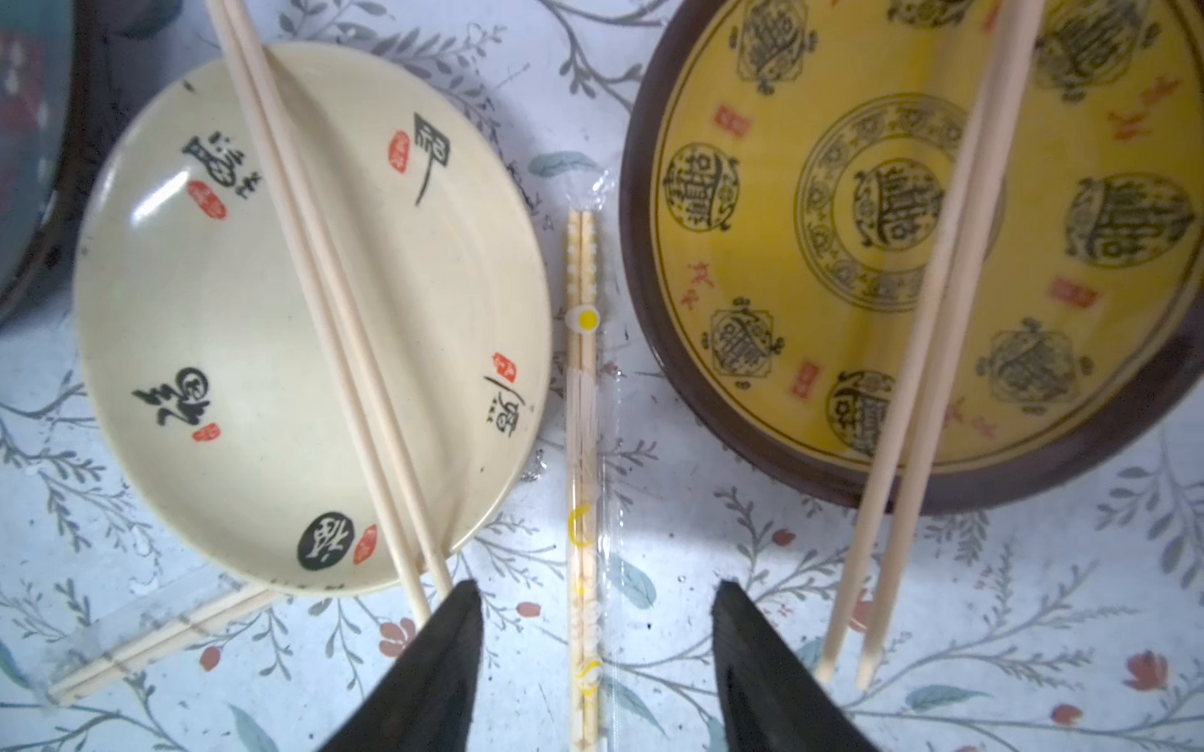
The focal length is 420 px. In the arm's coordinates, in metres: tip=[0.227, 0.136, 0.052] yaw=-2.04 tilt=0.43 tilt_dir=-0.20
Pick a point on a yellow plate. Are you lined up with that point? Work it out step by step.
Yellow plate: pixel (800, 118)
Where the gripper would land: (615, 526)
Error right in the image ≈ 0.052 m
Error up in the image ≈ 0.116 m
Image right, in the arm's axes = (cos(yaw), sin(yaw)) = (cos(-2.04), sin(-2.04)) = (-0.452, -0.892)
Image up, in the arm's axes = (-sin(yaw), cos(yaw)) = (0.892, -0.452)
Move = error right * image right + error up * image up = 0.052 * (-0.452, -0.892) + 0.116 * (0.892, -0.452) = (0.080, -0.099) m
Target = tip + move = (0.227, 0.136) + (0.080, -0.099) = (0.307, 0.037) m
Length of the move = sqrt(0.080^2 + (-0.099)^2) = 0.127 m
Lined up (within 0.02 m)? 0.127 >= 0.02, so no
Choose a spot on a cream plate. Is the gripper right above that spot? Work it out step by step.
Cream plate: pixel (211, 387)
Where the gripper would land: (615, 526)
Error right in the image ≈ -0.139 m
Error up in the image ≈ 0.042 m
Image right, in the arm's axes = (cos(yaw), sin(yaw)) = (cos(-2.04), sin(-2.04)) = (-0.452, -0.892)
Image up, in the arm's axes = (-sin(yaw), cos(yaw)) = (0.892, -0.452)
Move = error right * image right + error up * image up = -0.139 * (-0.452, -0.892) + 0.042 * (0.892, -0.452) = (0.100, 0.105) m
Target = tip + move = (0.227, 0.136) + (0.100, 0.105) = (0.327, 0.241) m
Length of the move = sqrt(0.100^2 + 0.105^2) = 0.145 m
Lined up (within 0.02 m)? 0.145 >= 0.02, so no
